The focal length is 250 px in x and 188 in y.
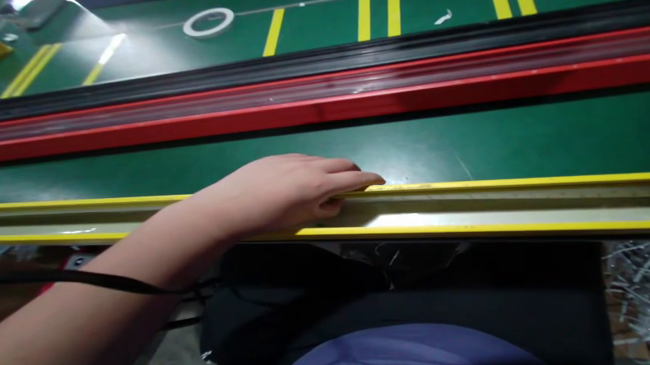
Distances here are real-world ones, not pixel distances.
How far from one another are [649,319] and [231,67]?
1125mm

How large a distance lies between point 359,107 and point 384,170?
4.29 inches

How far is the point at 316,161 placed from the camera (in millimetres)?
245

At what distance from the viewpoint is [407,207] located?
0.279m

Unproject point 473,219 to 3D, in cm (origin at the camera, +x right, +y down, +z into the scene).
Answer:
(16.1, 5.4, 24.6)

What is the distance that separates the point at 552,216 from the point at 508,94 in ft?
0.628

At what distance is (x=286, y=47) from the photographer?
0.504 meters

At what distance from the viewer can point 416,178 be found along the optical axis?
29.6 centimetres

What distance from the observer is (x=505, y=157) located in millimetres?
269

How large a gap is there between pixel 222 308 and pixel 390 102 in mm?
513

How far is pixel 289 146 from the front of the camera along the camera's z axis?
0.395 metres

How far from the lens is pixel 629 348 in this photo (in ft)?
1.349

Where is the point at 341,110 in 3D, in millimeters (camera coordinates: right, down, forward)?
(24, -122, 342)

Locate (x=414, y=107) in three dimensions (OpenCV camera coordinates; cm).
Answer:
(11.1, -12.3, 31.0)

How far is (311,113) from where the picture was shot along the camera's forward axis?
0.360m

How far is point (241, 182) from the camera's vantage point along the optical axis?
0.759 feet
